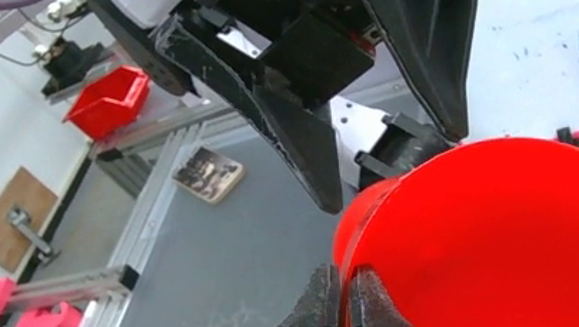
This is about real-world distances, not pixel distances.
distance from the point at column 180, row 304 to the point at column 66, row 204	251.5 cm
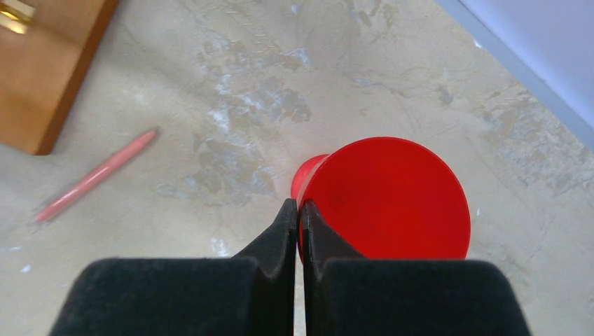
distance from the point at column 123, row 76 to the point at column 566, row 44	44.0 cm
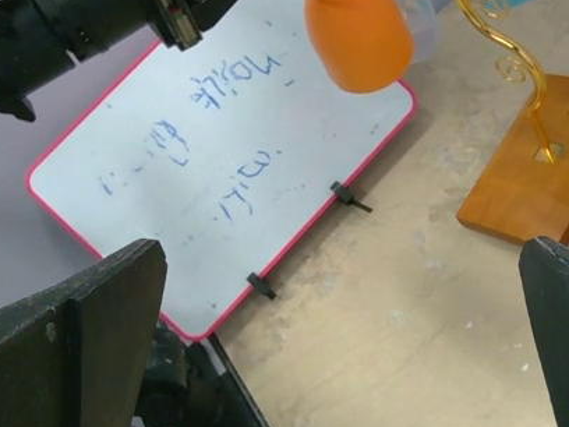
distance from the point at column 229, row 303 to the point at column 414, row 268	23.3 cm
